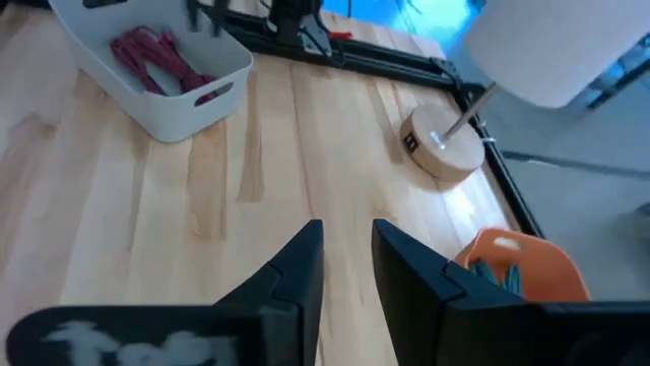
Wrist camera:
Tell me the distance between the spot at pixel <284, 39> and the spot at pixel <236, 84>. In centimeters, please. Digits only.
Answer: 18.0
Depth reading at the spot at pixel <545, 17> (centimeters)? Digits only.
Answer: 33.3
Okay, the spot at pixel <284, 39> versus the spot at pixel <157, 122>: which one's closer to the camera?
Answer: spot at pixel <157, 122>
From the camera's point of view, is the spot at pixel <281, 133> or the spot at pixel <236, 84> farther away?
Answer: spot at pixel <281, 133>
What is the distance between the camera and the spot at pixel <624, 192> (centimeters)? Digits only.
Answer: 250.9
